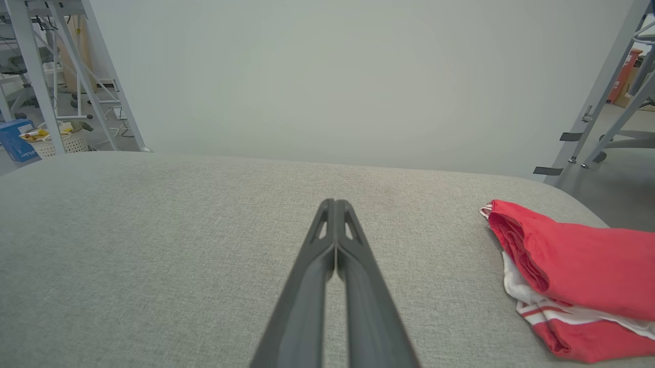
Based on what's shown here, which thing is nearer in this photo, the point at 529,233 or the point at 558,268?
the point at 558,268

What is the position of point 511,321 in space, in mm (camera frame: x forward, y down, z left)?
(214, 121, -163)

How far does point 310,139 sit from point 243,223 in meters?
0.415

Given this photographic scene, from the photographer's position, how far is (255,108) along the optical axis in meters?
0.668

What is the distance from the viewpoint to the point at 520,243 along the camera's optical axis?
253 millimetres

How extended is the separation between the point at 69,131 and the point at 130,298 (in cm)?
158.6

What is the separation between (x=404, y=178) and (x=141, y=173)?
45.0 centimetres

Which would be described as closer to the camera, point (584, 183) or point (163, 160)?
point (163, 160)

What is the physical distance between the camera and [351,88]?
596 mm

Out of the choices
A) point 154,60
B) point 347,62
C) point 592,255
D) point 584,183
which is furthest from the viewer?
point 584,183

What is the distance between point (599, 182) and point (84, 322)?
204.3cm

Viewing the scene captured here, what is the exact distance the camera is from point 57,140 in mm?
1030

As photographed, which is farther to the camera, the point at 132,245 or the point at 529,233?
the point at 132,245

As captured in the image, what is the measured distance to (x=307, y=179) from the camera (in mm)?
413

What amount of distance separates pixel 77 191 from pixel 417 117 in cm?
67.2

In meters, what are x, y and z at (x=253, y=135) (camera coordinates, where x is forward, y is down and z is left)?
(0.715, -0.136, 0.206)

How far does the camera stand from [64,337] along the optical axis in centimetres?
20.1

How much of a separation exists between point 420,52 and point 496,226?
0.408 m

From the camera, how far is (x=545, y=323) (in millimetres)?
202

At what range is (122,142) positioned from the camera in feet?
4.968

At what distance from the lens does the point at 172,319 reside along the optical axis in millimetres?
215

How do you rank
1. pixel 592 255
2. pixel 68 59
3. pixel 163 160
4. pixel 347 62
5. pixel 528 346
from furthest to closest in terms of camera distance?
pixel 68 59 > pixel 347 62 > pixel 163 160 > pixel 592 255 > pixel 528 346

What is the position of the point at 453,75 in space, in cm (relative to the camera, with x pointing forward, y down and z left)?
(54.5, -23.8, -28.2)
